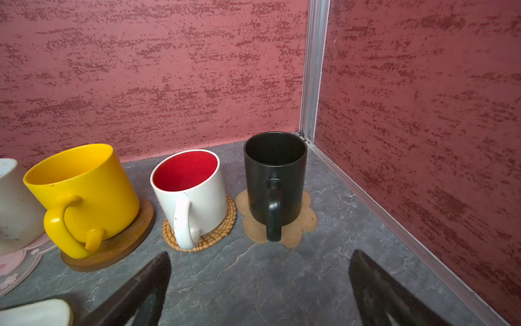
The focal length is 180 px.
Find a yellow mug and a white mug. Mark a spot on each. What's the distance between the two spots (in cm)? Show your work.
Yellow mug: at (78, 182), depth ≈ 19.1 cm
White mug: at (187, 182), depth ≈ 27.2 cm
Gap across the image ≈ 8.3 cm
Depth gap = 27.2 - 19.1 = 8.1 cm
Straight-line distance = √(gap across the image² + depth gap²) = √(8.3² + 8.1²) = 11.6 cm
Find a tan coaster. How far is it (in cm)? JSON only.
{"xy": [210, 238], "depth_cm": 24.3}
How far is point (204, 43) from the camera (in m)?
0.374
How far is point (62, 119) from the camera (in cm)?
37.1
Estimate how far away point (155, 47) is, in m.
0.356
